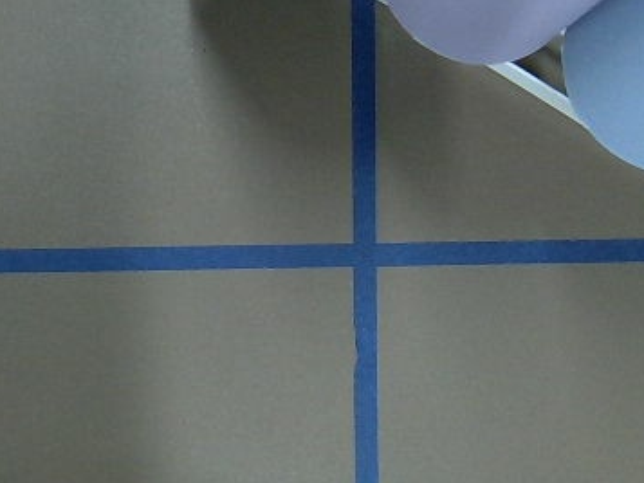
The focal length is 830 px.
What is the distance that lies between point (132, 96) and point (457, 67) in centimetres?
13.8

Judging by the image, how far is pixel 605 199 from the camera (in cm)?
36.9

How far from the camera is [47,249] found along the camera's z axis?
1.133 feet

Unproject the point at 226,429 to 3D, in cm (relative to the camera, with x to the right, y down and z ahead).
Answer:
(-4.1, 8.0, 35.0)

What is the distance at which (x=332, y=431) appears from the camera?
35.4 cm

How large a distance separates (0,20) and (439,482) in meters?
0.270

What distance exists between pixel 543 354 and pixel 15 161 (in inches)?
9.42

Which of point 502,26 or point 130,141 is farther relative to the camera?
point 130,141

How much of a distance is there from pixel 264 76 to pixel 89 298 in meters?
0.120

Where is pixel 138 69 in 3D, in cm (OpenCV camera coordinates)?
(-7.8, -7.3, 35.2)

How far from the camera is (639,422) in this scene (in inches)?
14.44

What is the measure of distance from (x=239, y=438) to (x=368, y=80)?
0.533ft

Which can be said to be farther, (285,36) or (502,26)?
(285,36)

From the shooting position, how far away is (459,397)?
0.360m

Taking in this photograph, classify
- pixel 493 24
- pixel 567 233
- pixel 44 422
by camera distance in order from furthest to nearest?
pixel 567 233 > pixel 44 422 > pixel 493 24

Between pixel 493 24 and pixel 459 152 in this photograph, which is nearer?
pixel 493 24

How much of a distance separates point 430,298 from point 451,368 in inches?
1.24

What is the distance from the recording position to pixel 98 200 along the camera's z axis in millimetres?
348

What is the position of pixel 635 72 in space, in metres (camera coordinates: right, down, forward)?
(0.097, -0.052, 0.273)

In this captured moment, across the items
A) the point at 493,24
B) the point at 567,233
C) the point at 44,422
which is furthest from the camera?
the point at 567,233

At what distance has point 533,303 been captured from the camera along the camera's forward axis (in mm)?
364

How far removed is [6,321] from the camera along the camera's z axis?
1.123ft

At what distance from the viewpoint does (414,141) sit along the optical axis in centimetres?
36.2
